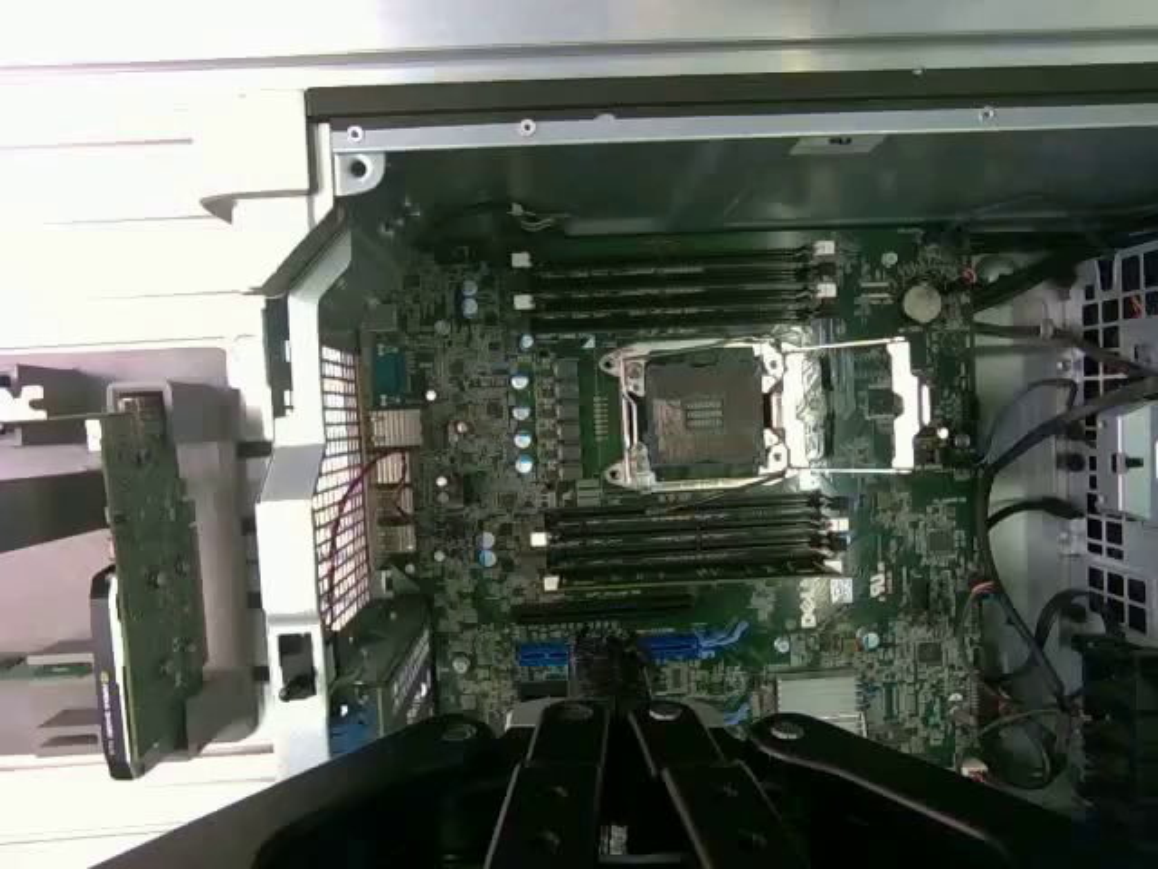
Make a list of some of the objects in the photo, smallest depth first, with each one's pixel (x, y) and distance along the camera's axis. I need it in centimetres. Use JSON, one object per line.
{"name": "black RAM slot", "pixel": [560, 268], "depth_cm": 35.4}
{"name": "black cable", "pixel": [1052, 611], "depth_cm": 35.7}
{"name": "black RAM slot", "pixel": [650, 283], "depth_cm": 35.8}
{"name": "black RAM slot", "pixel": [773, 296], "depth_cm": 35.8}
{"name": "black RAM slot", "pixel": [673, 319], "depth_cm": 35.9}
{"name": "black RAM slot", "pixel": [570, 529], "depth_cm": 35.9}
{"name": "black RAM slot", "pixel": [807, 563], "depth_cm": 36.0}
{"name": "black cable", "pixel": [1052, 764], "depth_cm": 36.1}
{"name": "green computer motherboard", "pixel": [748, 460], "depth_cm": 36.2}
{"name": "black RAM slot", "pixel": [800, 549], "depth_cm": 36.2}
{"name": "black RAM slot", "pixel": [632, 607], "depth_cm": 36.3}
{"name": "black RAM slot", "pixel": [715, 538], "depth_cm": 36.3}
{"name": "black RAM slot", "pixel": [742, 500], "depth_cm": 36.3}
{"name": "black cable", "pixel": [1066, 261], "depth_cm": 37.2}
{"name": "black cable", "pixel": [1059, 339], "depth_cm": 37.8}
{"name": "black cable", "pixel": [1059, 507], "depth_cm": 38.2}

